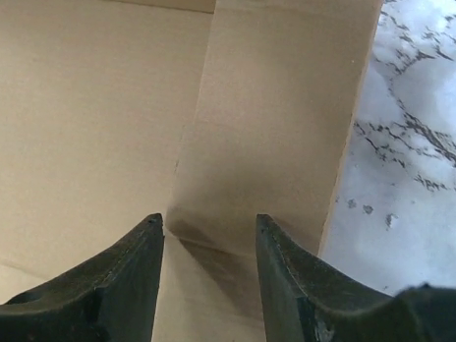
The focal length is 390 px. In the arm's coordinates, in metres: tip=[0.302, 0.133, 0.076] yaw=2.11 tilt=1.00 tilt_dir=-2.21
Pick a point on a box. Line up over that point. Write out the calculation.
Box: pixel (109, 82)
Spot straight below the gripper: (212, 223)
Error right in the image ≈ -0.088 m
Error up in the image ≈ 0.075 m
Image right, in the arm's axes = (cos(yaw), sin(yaw)) = (cos(2.11), sin(2.11)) = (-0.513, 0.858)
Image up, in the arm's axes = (-sin(yaw), cos(yaw)) = (-0.858, -0.513)
Move = error right * image right + error up * image up = -0.088 * (-0.513, 0.858) + 0.075 * (-0.858, -0.513) = (-0.019, -0.114) m
New position = tip + move = (0.302, 0.133) + (-0.019, -0.114) = (0.283, 0.019) m
Distance to move = sqrt((-0.019)^2 + (-0.114)^2) = 0.116 m
Already lined up (within 0.02 m)? 0.116 >= 0.02, so no
